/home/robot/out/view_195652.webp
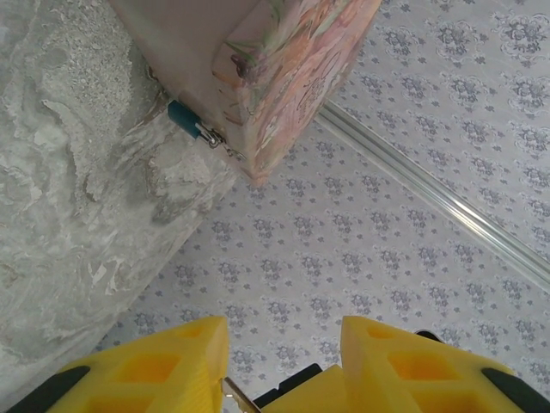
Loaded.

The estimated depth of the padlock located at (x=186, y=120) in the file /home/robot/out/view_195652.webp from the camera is 25.2 cm.
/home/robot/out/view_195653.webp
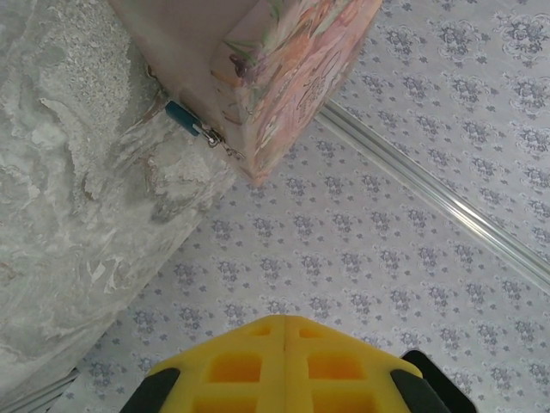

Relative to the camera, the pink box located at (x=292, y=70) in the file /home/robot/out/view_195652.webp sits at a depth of 20.0 cm.
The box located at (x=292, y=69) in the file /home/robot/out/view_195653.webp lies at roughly 20.0 cm from the camera.
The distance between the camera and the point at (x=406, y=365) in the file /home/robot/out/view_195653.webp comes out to 6.4 cm.
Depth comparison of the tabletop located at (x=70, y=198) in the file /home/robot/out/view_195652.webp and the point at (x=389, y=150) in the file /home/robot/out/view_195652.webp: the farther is the point at (x=389, y=150) in the file /home/robot/out/view_195652.webp.
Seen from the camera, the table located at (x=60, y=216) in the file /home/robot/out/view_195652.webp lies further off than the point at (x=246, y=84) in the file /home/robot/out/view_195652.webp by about 9.9 cm.
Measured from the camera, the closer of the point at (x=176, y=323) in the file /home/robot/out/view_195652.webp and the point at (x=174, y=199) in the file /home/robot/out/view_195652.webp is the point at (x=174, y=199) in the file /home/robot/out/view_195652.webp.
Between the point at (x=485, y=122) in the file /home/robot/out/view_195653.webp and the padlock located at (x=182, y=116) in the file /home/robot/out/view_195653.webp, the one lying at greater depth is the point at (x=485, y=122) in the file /home/robot/out/view_195653.webp.
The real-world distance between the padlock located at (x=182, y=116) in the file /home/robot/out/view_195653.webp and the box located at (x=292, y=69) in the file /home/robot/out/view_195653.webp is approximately 9.5 cm.
